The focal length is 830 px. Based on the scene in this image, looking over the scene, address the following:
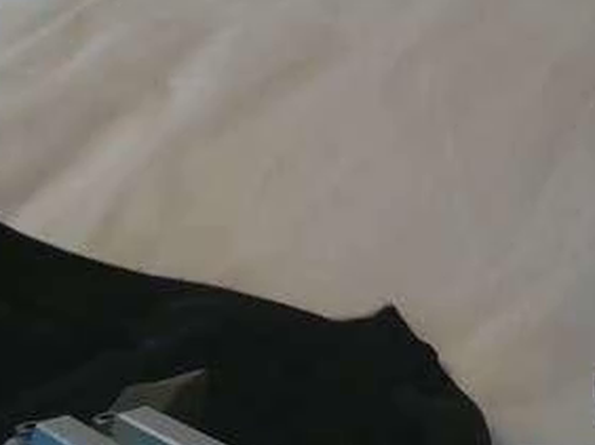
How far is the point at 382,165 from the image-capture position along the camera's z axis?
0.37 metres

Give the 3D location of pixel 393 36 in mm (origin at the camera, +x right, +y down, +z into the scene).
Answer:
(53, -101, 443)

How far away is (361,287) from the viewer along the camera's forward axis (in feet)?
1.05

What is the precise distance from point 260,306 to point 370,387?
0.05 metres

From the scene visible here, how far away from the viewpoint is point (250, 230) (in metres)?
0.35

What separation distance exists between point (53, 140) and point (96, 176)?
0.04 metres

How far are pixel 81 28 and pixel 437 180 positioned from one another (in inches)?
10.12

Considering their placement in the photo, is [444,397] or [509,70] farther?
[509,70]

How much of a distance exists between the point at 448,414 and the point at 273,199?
0.14 meters

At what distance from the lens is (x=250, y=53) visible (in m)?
0.46

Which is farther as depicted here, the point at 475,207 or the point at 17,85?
the point at 17,85

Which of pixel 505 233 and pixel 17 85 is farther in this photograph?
pixel 17 85

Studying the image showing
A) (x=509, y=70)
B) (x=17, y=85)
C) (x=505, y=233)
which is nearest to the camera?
(x=505, y=233)

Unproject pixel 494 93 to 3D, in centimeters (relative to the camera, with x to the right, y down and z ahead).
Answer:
(9.6, -6.3, 39.2)

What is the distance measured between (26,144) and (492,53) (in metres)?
0.24

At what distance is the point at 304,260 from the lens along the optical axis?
337 mm

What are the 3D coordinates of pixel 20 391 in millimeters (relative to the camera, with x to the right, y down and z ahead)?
(-90, 55, 280)

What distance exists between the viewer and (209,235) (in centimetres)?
35.7

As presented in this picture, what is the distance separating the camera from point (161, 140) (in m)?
0.41

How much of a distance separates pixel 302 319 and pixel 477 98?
0.500 ft

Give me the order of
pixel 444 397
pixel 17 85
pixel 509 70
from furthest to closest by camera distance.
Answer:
pixel 17 85
pixel 509 70
pixel 444 397

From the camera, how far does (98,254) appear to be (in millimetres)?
360

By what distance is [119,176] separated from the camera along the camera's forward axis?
39.6 cm
